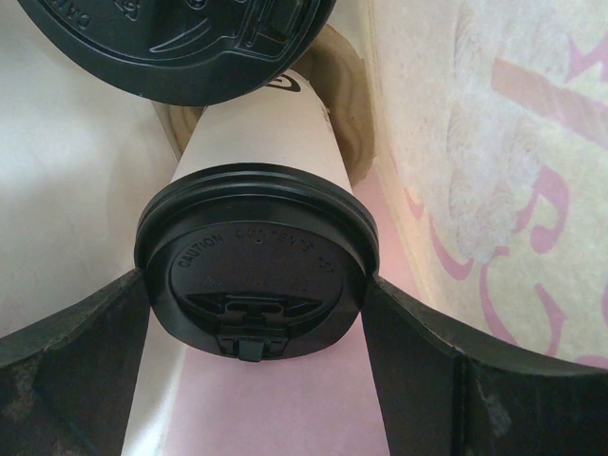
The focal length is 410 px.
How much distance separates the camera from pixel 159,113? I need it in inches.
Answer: Roughly 9.3 in.
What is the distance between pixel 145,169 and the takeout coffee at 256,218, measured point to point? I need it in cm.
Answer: Roughly 15.0 cm.
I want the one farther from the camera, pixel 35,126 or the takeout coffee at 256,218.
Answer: Pixel 35,126.
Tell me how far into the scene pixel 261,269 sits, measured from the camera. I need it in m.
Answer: Roughly 0.130 m.
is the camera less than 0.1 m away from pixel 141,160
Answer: No.
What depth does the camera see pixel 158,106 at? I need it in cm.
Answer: Roughly 23.3 cm.
